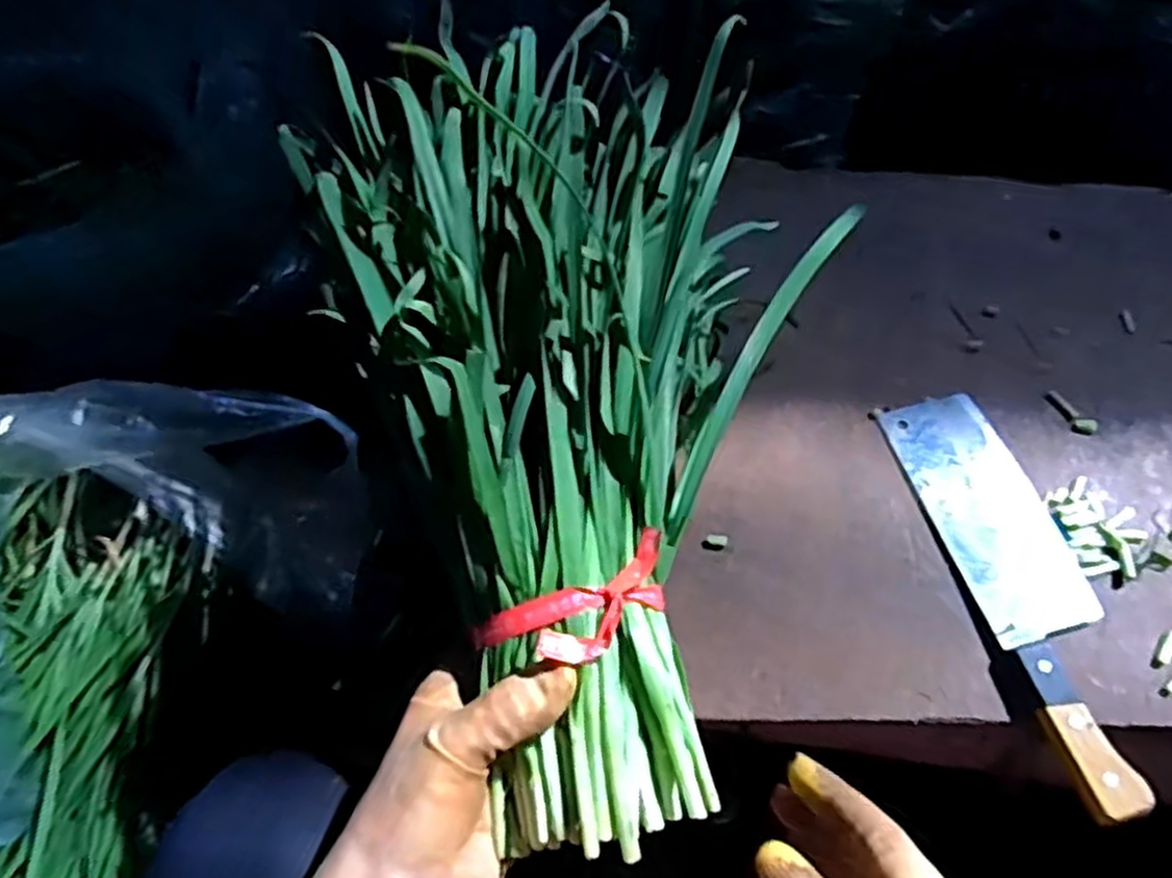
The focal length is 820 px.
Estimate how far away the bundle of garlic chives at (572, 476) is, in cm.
38.6
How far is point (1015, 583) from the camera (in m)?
0.49
